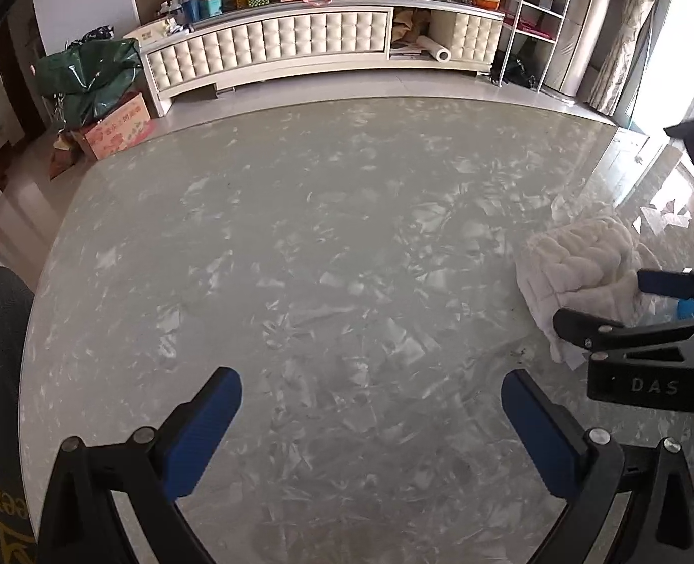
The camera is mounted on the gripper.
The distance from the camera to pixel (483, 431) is 13.3 cm.
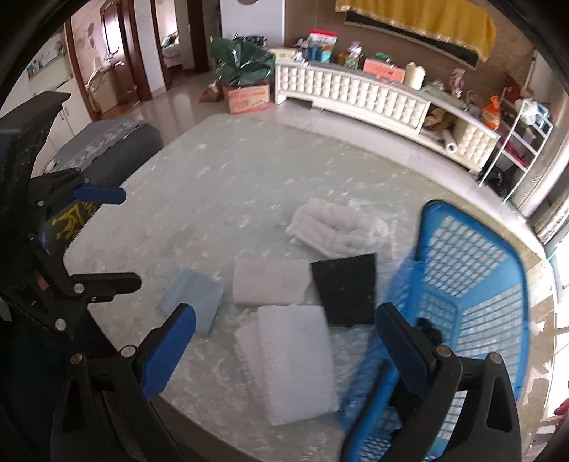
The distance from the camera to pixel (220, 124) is 43.8 cm.
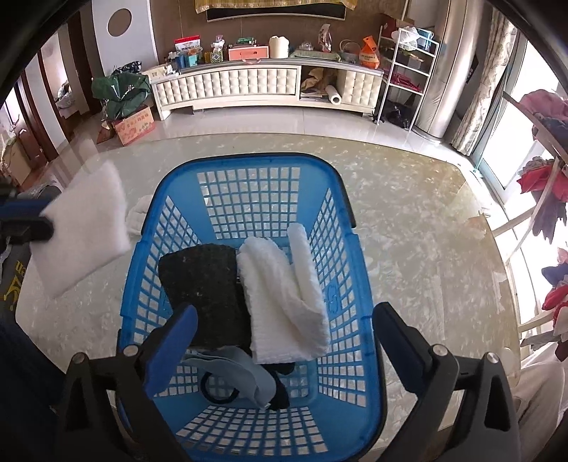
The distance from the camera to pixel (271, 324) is 17.1 cm.
